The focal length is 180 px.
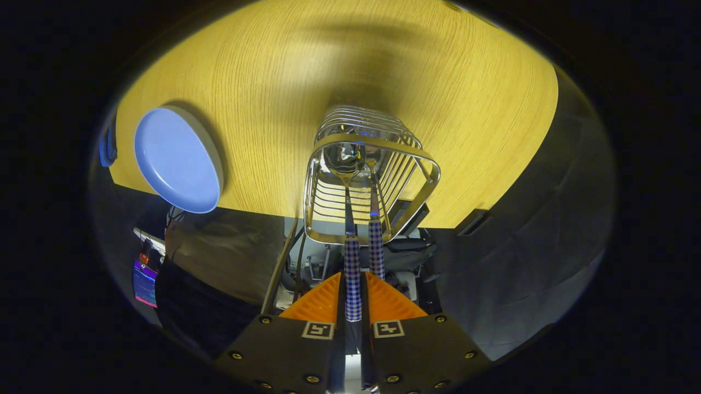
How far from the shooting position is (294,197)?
0.253 metres

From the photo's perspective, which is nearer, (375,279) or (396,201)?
(375,279)

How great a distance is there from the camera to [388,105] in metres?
0.149

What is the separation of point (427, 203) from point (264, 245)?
389mm

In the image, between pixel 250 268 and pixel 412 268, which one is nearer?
pixel 250 268

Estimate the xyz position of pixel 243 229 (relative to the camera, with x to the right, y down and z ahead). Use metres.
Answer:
(-0.282, 0.074, 0.392)

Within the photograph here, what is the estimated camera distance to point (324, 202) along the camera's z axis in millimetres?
263

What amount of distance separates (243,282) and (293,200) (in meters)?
0.240

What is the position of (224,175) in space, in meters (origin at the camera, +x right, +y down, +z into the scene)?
(-0.187, -0.048, 0.207)

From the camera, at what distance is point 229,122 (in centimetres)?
14.8

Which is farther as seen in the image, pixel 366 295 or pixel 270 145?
pixel 270 145

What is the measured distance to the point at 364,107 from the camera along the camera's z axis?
15.1 cm

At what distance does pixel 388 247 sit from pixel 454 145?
0.901 m

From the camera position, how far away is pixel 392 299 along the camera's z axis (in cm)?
9.5

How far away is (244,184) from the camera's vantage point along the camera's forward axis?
227mm

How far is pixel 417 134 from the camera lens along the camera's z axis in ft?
0.574

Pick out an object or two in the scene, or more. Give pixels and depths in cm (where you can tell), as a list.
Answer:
- spoon [352,263]: 12.6 cm
- wire cutlery holder [426,164]
- wooden table [274,71]
- fork [375,246]
- blue plate [175,159]
- lit screen [144,283]

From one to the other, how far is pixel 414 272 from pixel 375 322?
113.2 cm
